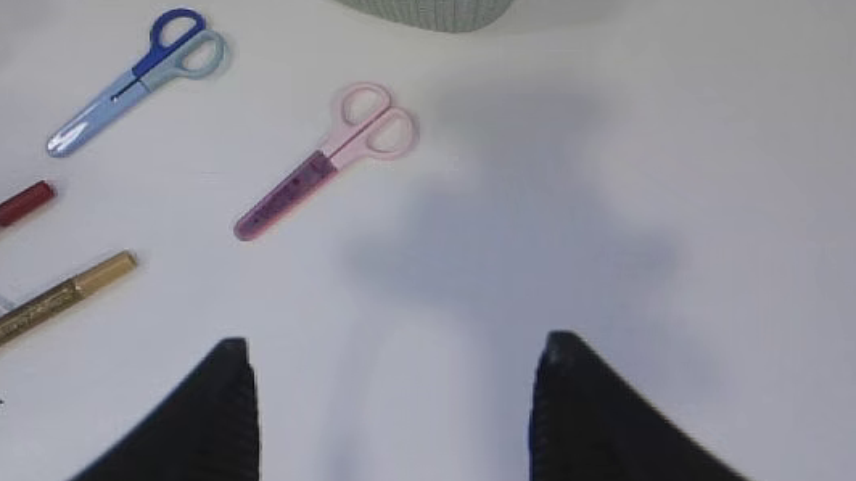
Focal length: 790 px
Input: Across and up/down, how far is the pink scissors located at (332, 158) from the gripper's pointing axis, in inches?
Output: 1.1 in to the left / 4.0 in down.
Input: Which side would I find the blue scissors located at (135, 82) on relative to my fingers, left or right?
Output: Left.
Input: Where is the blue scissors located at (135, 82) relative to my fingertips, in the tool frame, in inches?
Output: 5.8 in to the left / 2.6 in down / 14.6 in forward.
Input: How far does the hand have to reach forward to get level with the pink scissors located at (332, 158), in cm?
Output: ~33.0 cm.
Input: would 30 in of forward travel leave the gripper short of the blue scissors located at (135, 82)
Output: No.
